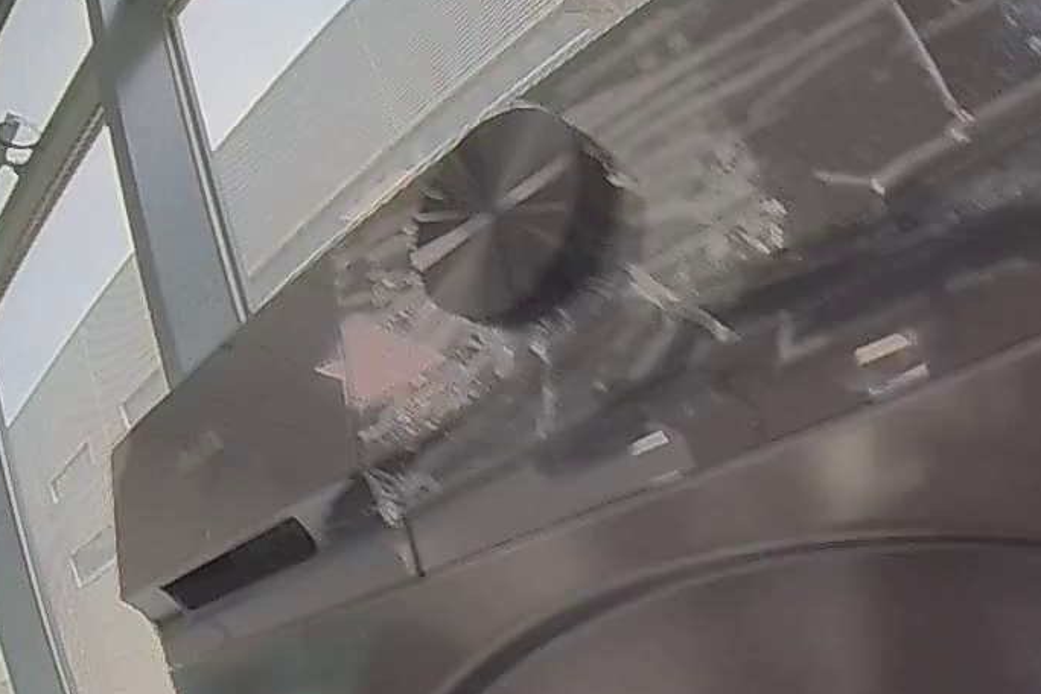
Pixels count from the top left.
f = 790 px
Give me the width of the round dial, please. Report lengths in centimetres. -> 6.1 cm.
